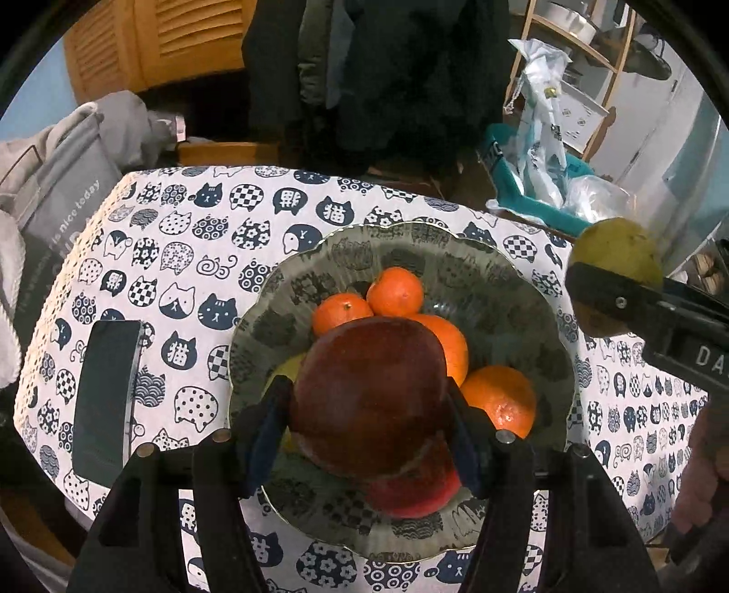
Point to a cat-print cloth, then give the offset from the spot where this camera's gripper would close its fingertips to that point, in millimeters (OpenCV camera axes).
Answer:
(182, 237), offset (-192, -109, 118)

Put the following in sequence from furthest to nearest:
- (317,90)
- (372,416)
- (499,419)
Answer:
(317,90)
(499,419)
(372,416)

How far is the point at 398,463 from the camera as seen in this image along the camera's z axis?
83mm

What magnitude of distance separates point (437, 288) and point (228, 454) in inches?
8.85

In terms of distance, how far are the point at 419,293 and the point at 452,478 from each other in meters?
0.134

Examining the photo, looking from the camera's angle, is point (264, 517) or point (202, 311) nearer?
point (264, 517)

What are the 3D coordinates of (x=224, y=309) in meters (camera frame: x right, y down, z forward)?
(-0.124, 0.001, 0.230)

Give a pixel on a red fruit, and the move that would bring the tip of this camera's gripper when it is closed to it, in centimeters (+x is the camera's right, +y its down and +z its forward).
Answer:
(415, 488), offset (2.8, 6.2, -0.5)

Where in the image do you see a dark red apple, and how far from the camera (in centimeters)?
(369, 392), 8.2 centimeters

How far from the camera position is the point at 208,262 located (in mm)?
245

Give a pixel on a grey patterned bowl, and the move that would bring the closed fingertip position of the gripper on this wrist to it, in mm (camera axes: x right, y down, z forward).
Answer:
(515,283), offset (126, -55, 75)

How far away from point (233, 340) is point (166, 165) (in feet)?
2.294

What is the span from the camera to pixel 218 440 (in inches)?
2.67

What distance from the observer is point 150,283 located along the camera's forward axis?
0.739ft

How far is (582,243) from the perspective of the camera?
112 millimetres

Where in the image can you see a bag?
(59, 192)

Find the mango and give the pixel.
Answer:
[615, 256]

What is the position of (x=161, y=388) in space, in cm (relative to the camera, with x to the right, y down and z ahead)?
(-17.1, 6.9, 18.6)

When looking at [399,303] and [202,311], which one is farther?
[202,311]

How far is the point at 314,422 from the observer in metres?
0.085

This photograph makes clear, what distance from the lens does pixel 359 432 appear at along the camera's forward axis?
0.080m

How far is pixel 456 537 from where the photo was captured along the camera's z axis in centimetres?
14.7

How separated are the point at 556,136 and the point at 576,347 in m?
0.380
